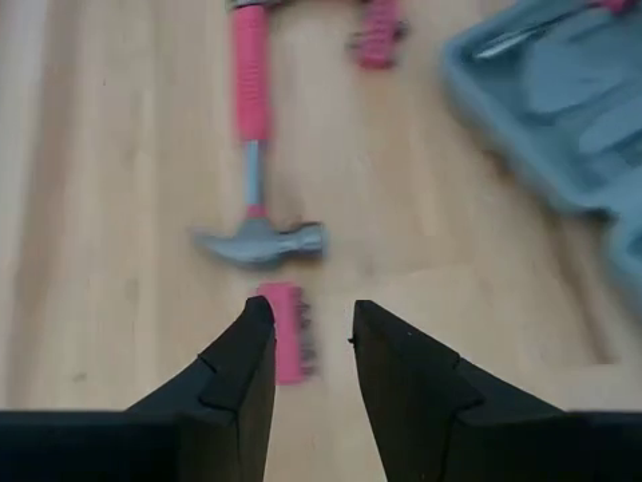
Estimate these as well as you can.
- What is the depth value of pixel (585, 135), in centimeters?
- 23.7 cm
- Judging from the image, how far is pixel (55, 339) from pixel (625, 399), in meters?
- 0.284 m
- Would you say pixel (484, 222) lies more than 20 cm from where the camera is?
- yes
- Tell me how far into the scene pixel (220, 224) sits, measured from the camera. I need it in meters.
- 0.246 m
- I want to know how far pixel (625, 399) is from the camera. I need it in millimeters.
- 203 mm
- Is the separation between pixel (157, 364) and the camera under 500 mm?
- yes
